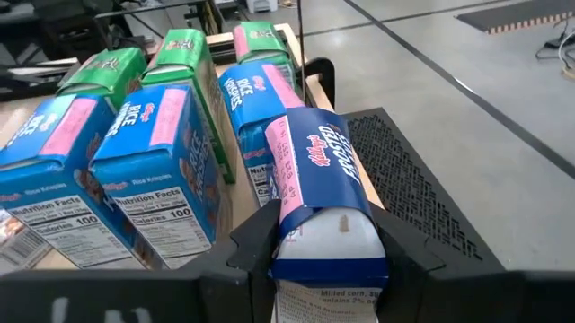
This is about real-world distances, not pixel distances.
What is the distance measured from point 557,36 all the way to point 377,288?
3153 millimetres

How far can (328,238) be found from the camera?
7.6 centimetres

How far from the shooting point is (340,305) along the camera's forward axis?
0.082 m

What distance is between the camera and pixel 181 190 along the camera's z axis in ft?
0.505

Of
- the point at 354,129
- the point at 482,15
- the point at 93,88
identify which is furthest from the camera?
the point at 482,15

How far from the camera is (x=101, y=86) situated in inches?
7.69

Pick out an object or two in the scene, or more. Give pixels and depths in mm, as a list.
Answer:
- dark blue box (320,194): 83 mm

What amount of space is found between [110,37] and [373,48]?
7.131 feet

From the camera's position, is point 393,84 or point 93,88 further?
point 393,84

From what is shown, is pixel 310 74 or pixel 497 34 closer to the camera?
pixel 310 74

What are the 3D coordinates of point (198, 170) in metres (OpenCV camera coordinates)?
(-0.058, 0.006, 0.179)

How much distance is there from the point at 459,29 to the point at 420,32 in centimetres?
33.6

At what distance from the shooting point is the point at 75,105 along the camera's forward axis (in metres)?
0.176

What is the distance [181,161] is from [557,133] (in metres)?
1.956

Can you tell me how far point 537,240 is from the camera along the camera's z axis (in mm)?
1071

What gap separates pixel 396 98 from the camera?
1.819 meters

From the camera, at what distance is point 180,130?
156 mm

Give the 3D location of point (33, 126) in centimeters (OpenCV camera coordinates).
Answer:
(-14.5, -2.0, 16.1)
